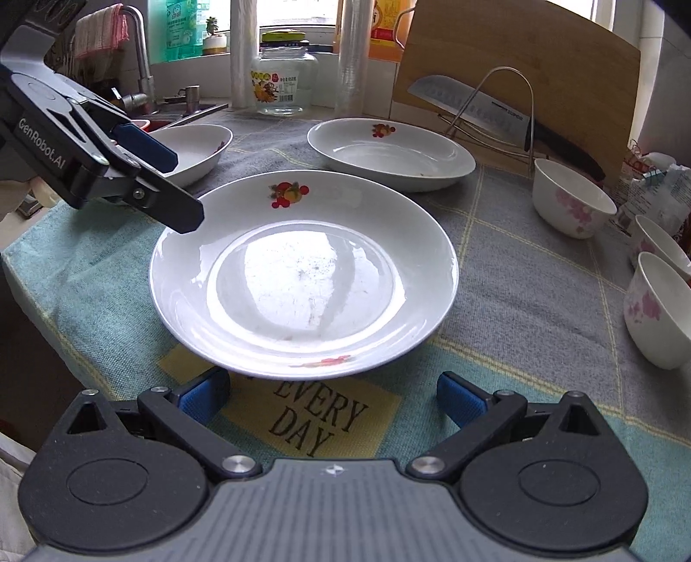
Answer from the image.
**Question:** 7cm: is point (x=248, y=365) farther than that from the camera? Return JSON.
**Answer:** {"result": true}

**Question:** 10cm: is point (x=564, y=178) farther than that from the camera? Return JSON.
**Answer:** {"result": true}

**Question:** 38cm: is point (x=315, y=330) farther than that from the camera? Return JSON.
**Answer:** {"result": false}

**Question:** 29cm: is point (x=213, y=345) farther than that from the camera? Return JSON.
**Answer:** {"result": false}

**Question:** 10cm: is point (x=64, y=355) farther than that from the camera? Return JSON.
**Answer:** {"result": true}

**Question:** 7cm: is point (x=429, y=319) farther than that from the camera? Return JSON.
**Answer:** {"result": true}

